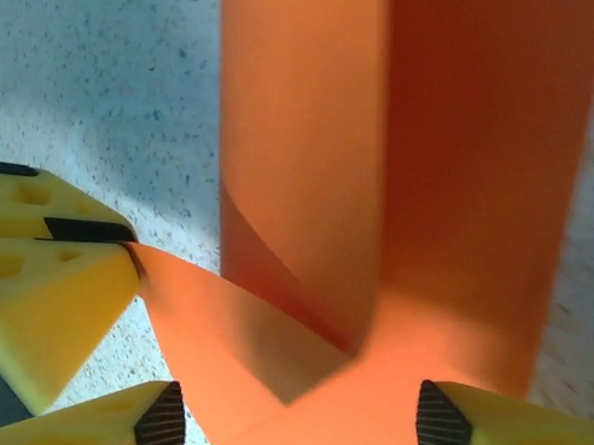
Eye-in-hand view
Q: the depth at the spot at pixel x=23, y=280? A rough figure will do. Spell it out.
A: four inches
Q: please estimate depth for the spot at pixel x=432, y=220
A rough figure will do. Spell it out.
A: four inches
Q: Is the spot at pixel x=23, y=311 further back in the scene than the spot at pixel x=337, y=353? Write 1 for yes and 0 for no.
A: 0
